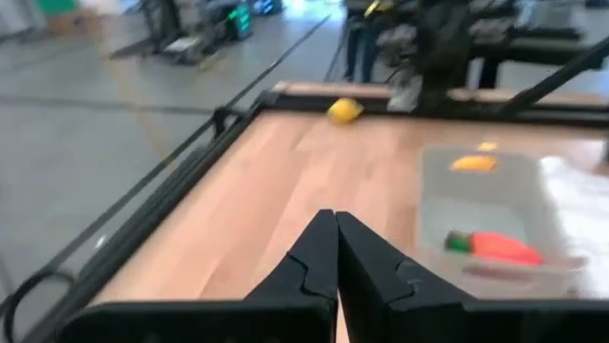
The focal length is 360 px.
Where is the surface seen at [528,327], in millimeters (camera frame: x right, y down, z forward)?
(23, 16, 36)

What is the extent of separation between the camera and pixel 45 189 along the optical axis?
233.5 centimetres

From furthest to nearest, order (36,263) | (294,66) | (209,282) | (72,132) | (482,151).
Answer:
1. (294,66)
2. (72,132)
3. (36,263)
4. (482,151)
5. (209,282)

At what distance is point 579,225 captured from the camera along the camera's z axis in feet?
1.34

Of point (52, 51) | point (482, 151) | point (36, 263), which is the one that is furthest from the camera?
point (52, 51)

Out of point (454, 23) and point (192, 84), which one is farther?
point (192, 84)

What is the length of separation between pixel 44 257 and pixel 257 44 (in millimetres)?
4236

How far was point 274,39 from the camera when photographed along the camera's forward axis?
17.879ft

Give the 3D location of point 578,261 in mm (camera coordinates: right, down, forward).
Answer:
(244, 80, 313)

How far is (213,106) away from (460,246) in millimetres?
3249

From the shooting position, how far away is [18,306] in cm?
139.8

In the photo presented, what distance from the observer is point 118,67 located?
4.71m

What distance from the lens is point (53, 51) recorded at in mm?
5493

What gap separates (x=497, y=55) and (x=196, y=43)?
15.806 ft

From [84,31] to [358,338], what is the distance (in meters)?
7.79

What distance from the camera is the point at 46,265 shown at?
1742 millimetres

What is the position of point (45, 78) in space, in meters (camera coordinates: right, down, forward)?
(-3.297, -1.179, 4.496)

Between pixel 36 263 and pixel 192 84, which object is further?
pixel 192 84

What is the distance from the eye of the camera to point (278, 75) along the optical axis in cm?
403.7

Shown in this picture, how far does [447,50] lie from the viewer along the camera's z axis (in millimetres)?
472

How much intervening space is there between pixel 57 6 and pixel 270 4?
353.3 cm

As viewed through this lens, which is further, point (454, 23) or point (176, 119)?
point (176, 119)

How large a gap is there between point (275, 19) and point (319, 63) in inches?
105.40
